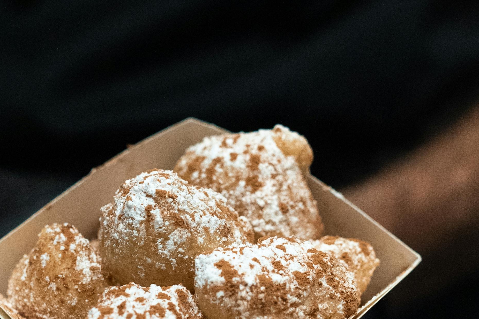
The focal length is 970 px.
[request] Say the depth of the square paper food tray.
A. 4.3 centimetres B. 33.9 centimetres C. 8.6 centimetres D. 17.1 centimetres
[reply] B
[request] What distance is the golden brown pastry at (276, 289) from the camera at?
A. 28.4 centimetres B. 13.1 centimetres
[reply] A
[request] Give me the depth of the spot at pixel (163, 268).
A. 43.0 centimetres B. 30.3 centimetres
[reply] B
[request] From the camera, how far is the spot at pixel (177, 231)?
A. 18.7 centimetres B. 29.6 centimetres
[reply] B
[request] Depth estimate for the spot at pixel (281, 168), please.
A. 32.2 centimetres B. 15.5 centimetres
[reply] A
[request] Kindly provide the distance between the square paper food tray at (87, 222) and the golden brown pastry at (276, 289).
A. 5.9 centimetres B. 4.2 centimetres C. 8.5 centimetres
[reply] C
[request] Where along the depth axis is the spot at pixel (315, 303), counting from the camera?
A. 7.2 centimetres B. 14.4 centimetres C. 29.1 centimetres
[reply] C
